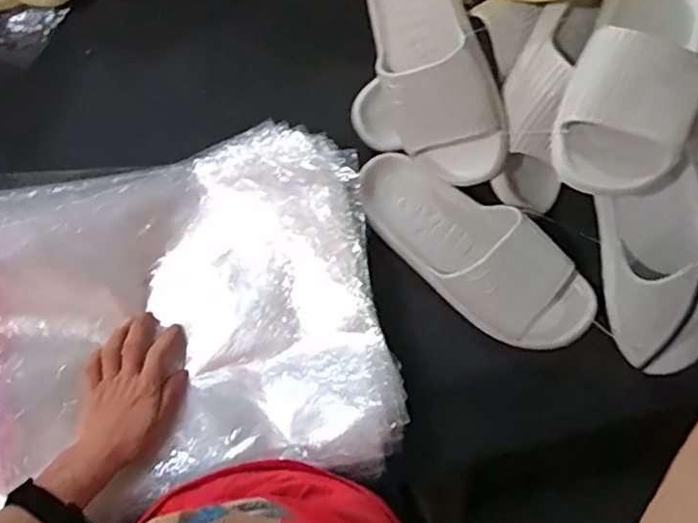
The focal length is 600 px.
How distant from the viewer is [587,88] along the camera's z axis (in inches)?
20.71

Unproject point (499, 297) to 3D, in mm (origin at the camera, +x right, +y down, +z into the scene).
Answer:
(147, 35, 595)

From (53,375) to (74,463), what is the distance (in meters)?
0.110

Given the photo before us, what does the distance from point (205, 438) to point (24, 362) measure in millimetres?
196

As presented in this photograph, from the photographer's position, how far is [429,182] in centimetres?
64.1

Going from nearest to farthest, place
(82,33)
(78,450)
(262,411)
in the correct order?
(78,450)
(262,411)
(82,33)

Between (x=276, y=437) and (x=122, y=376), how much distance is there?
161 mm

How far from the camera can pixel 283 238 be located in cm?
60.4

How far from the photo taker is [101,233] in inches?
23.15

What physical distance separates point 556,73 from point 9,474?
64.4 centimetres

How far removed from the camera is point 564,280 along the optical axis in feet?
1.982

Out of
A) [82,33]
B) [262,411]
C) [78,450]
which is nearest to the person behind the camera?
[78,450]

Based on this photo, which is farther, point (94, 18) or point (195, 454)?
point (94, 18)

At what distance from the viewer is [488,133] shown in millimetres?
581

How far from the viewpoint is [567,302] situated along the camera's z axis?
624 mm

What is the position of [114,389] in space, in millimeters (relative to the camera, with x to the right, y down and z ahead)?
(-226, 123, 574)

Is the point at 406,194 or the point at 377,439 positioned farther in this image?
the point at 406,194

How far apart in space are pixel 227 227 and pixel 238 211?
0.065 ft

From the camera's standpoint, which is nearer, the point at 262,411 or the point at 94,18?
the point at 262,411

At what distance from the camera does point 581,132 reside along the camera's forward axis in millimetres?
532

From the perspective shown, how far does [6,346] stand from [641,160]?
62.2 centimetres

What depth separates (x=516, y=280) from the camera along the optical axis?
23.31 inches

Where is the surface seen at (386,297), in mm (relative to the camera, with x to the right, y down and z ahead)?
(41, 40, 673)
